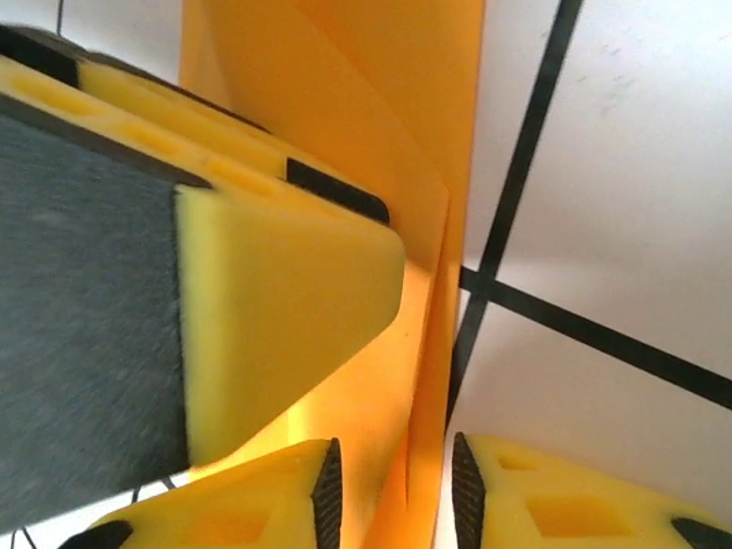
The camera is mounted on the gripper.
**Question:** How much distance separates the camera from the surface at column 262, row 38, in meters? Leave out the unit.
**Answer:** 0.131

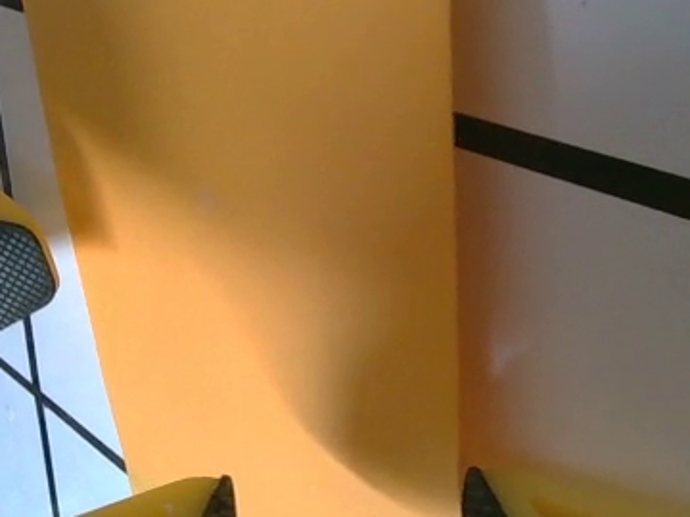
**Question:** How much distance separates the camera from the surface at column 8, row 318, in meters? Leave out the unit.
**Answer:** 0.136

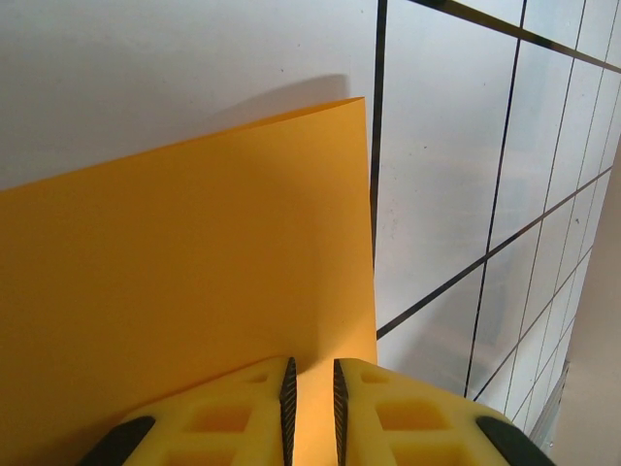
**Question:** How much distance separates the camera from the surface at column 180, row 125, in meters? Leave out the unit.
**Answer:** 0.063

